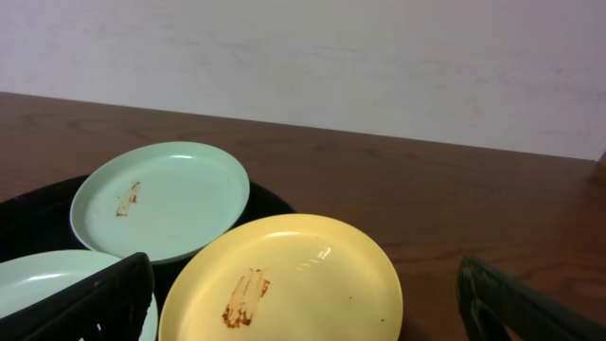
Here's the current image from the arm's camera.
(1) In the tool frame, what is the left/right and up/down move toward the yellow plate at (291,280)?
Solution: Left 0.4 inches and down 5.7 inches.
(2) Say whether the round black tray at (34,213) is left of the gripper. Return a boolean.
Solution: True
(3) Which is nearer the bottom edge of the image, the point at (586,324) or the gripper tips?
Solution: The point at (586,324).
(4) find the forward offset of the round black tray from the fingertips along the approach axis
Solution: 9.2 inches.
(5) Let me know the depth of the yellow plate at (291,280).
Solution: 11.4 inches.
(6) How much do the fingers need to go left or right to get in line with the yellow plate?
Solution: Left 0.4 inches.
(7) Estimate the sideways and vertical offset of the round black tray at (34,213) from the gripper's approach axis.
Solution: Left 12.5 inches and down 5.0 inches.
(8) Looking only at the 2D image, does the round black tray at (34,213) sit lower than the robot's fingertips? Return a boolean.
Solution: False.
